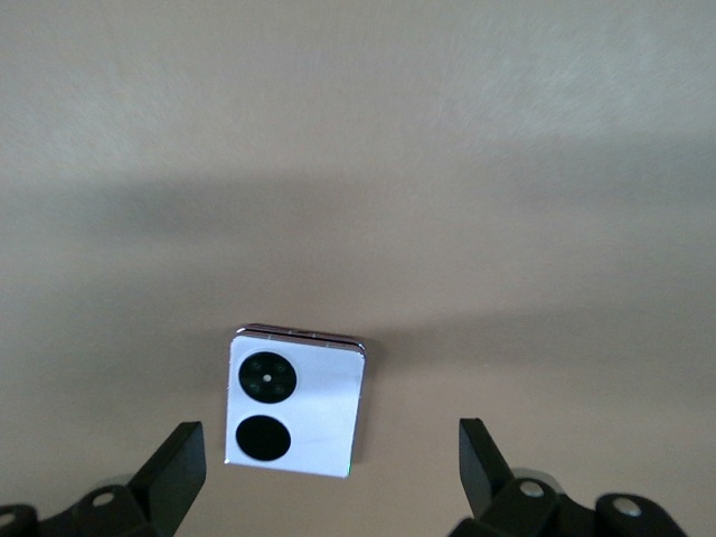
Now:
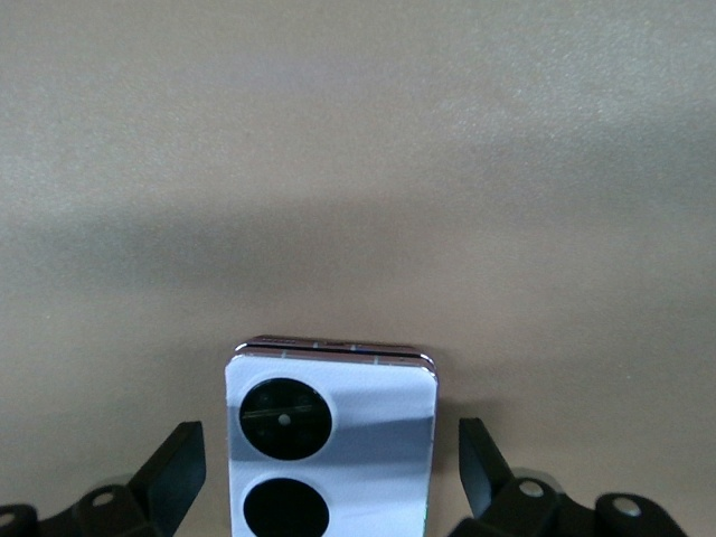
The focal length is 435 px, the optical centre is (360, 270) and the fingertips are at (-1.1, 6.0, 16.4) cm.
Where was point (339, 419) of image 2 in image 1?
[301, 380]
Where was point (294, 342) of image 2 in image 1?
[276, 329]
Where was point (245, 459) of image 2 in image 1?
[239, 401]
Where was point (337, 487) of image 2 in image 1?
[297, 423]
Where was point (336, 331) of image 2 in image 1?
[303, 324]
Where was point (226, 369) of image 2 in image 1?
[231, 344]
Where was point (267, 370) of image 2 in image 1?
[258, 346]
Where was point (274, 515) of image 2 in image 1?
[255, 438]
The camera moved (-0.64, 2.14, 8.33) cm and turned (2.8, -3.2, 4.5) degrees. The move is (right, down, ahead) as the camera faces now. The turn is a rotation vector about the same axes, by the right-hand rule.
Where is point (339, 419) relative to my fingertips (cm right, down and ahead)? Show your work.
Same point in image 1: (301, 380)
Lens distortion: small
Without the rotation = (301, 380) rotated by (-2.8, 3.2, -4.5) degrees = (335, 406)
Parallax in y = 406 - 419 = -13 px
Pixels from centre = 406 - 270 = 136 px
Depth = (focal length × move down - pixels from centre × move ahead) / parallax = (435 × 2.14 - 136 × 8.33) / (-13) = (930.9 - 1132.88) / (-13) = -201.98 / (-13) = 15.5 cm
Right of the camera = (x - centre x) × depth / focal length = (339 - 360) × 15.5 / 435 = -0.7 cm
Down from the camera = (y - centre y) × depth / focal length = (419 - 270) × 15.5 / 435 = 5.3 cm
Offset = (right, down, depth) - fingertips = (-0.7, 5.3, 15.5) - (-1.1, 6.0, 16.4) = (0.4, -0.7, -0.9) cm
Between the fingers? yes
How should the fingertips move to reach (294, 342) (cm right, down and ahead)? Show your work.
Same point in image 1: (276, 329)
Lens distortion: small
Without the rotation = (276, 329) rotated by (-2.8, 3.2, -4.5) degrees = (306, 356)
Parallax in y = 356 - 342 = 14 px
Pixels from centre = 356 - 270 = 86 px
Depth = (focal length × move down - pixels from centre × move ahead) / parallax = (435 × 2.14 - 86 × 8.33) / 14 = (930.9 - 716.38) / 14 = 214.52 / 14 = 15.3 cm
Right of the camera = (x - centre x) × depth / focal length = (294 - 360) × 15.3 / 435 = -2.3 cm
Down from the camera = (y - centre y) × depth / focal length = (342 - 270) × 15.3 / 435 = 2.5 cm
Offset = (right, down, depth) - fingertips = (-2.3, 2.5, 15.3) - (-1.1, 6.0, 16.4) = (-1.2, -3.5, -1.1) cm
Between the fingers? no
